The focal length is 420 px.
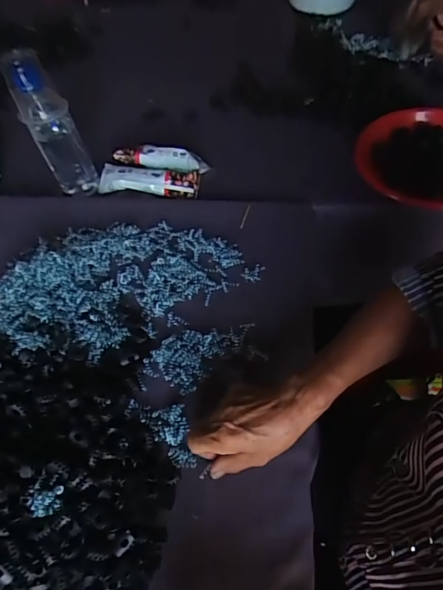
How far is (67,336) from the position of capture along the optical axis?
20.97 inches

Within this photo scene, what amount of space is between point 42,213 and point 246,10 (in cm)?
78.2

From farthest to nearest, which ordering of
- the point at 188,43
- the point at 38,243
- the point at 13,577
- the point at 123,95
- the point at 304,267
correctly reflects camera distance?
the point at 188,43
the point at 123,95
the point at 304,267
the point at 38,243
the point at 13,577

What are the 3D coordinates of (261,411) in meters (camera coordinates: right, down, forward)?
(0.039, 0.111, 0.381)

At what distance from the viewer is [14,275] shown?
0.583 m

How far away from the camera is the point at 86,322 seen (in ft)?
1.773

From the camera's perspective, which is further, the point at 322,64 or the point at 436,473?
the point at 322,64

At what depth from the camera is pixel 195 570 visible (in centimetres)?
36.1

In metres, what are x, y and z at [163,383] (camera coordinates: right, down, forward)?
(-0.063, 0.106, 0.485)

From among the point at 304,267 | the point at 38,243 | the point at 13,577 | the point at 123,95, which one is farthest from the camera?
the point at 123,95

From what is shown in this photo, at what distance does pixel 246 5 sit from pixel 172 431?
1.065 metres

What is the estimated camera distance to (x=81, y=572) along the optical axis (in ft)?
1.163

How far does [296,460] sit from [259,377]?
10.0 cm

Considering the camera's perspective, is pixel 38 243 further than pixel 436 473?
Yes

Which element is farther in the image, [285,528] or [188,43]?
[188,43]

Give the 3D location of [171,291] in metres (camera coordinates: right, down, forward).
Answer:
(-0.059, 0.003, 0.563)

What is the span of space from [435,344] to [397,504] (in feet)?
0.569

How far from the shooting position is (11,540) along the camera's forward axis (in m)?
0.361

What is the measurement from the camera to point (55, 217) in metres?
0.672

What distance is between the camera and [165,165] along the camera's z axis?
728 mm

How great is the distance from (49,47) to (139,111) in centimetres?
27.7

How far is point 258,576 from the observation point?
354 millimetres

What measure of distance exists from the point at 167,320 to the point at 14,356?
0.558 feet
